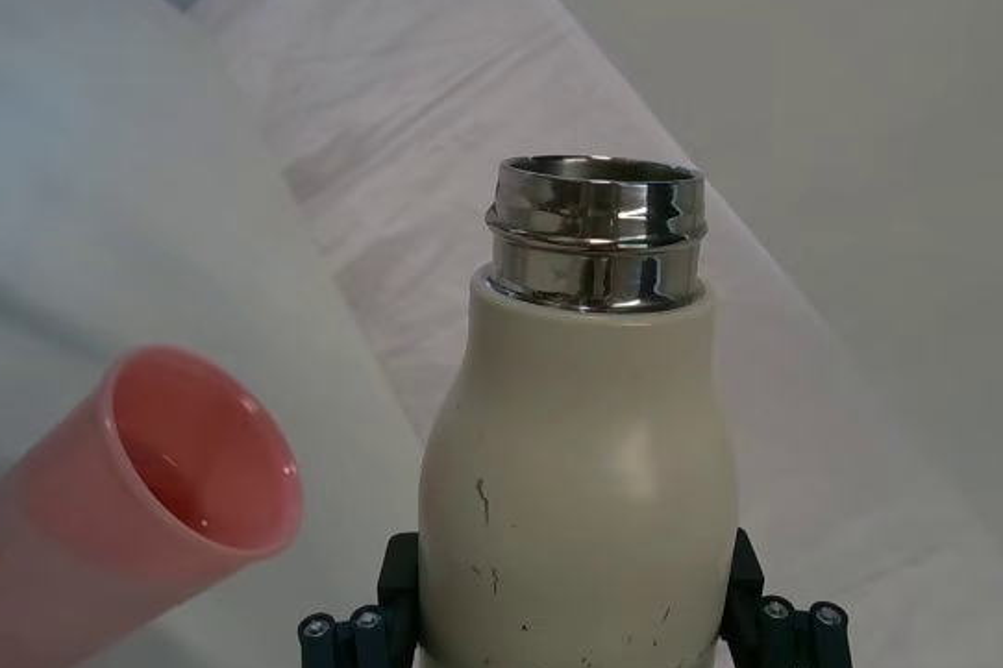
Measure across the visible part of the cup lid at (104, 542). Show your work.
Physical size ≈ 5.4 cm
Endpoints: (46, 437), (147, 620)
Apparent size = √((147 − 46)² + (620 − 437)²) = 209 px
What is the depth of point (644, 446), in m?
0.134
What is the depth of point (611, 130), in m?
0.644
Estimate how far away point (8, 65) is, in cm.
38.8
